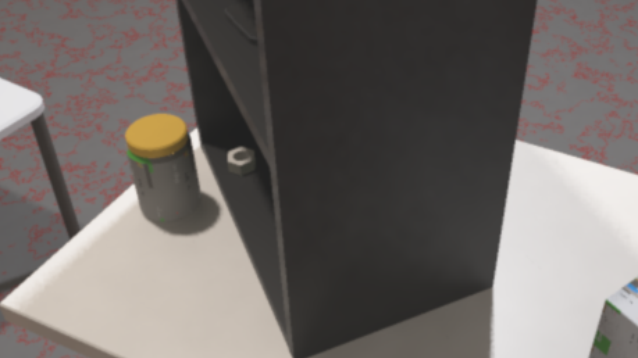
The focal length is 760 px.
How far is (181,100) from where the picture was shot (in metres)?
2.404

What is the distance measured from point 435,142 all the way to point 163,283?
1.239 feet

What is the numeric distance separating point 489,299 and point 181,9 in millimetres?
491

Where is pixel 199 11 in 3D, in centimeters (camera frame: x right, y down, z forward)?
(-12.5, -17.7, 81.8)

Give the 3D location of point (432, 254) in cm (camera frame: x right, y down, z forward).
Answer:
(11.6, 7.8, 77.6)

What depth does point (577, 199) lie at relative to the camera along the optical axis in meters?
0.957

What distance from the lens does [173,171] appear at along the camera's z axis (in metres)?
0.909

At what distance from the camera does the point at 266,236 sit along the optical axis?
91.1 cm

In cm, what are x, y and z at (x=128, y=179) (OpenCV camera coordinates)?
(-50.4, -0.1, 213.6)

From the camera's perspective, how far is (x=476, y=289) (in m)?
0.846

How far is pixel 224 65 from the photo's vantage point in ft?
2.421

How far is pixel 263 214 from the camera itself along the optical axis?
93.9 centimetres

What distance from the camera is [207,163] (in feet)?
3.422

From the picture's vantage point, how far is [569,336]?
80.0 cm
